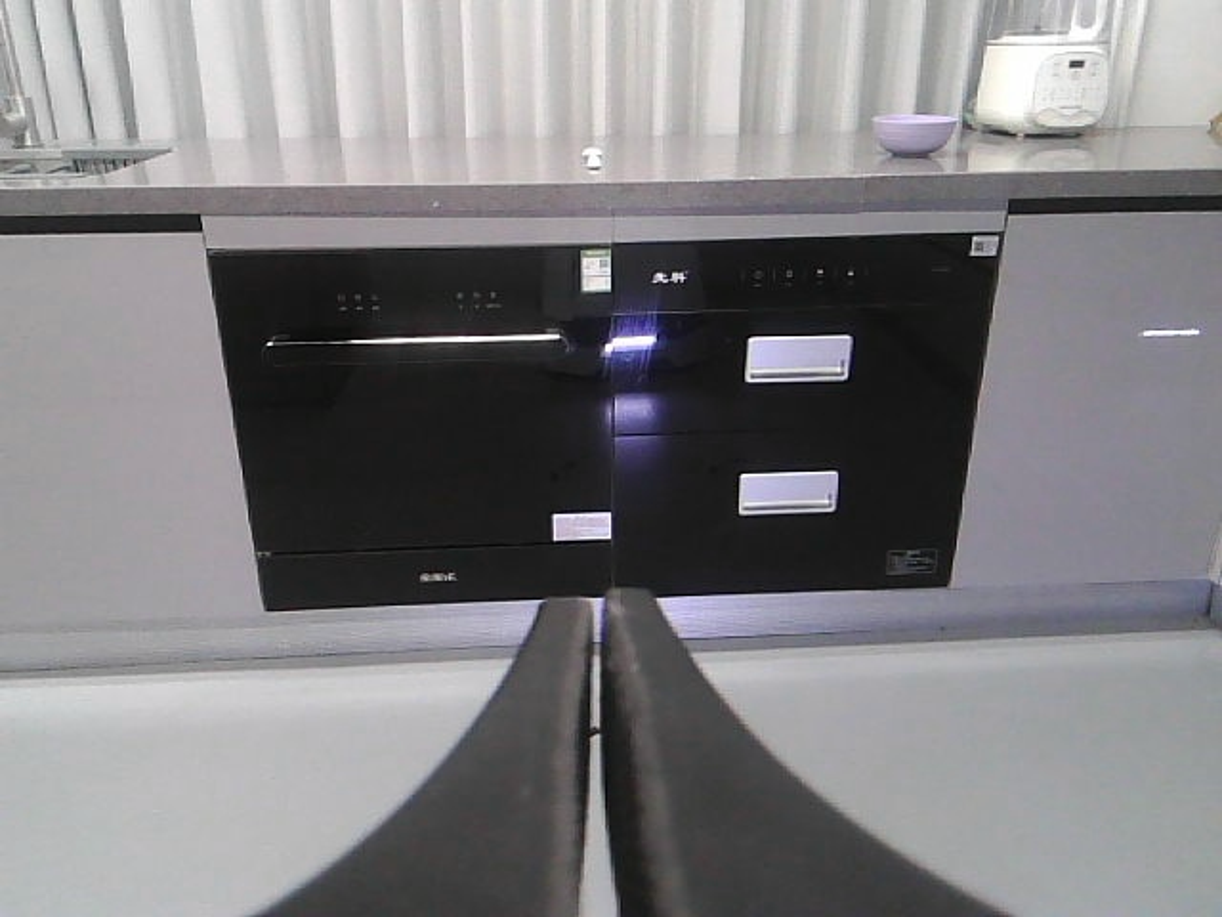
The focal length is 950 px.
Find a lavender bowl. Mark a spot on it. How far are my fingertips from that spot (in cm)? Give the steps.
Where the fingertips would meet: pixel (589, 656), depth ≈ 12.0 cm
Lavender bowl: pixel (917, 130), depth ≈ 149.2 cm
Forward = object depth - fingertip depth = 149.2 - 12.0 = 137.2 cm
Right of the fingertips ≈ 51.6 cm
Down from the fingertips ≈ -48.3 cm
Distance = √(forward² + right² + down²) = √(137.2² + 51.6² + (-48.3)²) = 154.3 cm
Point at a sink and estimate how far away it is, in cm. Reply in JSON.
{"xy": [67, 157], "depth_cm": 176.7}
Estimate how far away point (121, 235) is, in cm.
133.0
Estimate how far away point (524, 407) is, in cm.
147.4
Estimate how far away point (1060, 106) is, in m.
1.743
